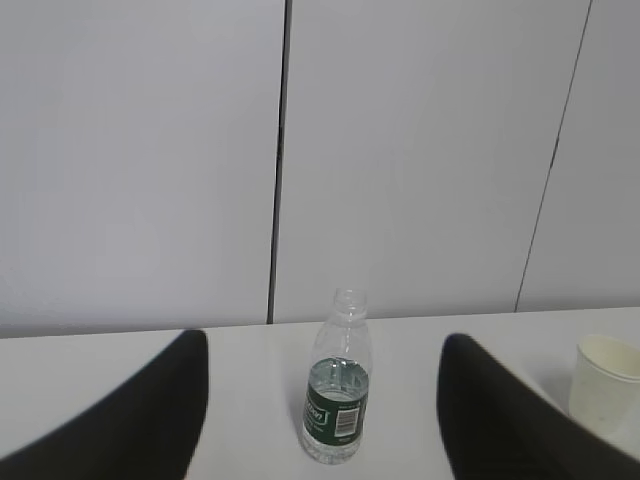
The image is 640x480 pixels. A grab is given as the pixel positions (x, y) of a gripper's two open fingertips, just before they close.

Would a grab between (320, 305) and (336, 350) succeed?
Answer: Yes

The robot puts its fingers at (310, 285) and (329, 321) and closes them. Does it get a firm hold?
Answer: No

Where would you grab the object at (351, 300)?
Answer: [[314, 326], [377, 335]]

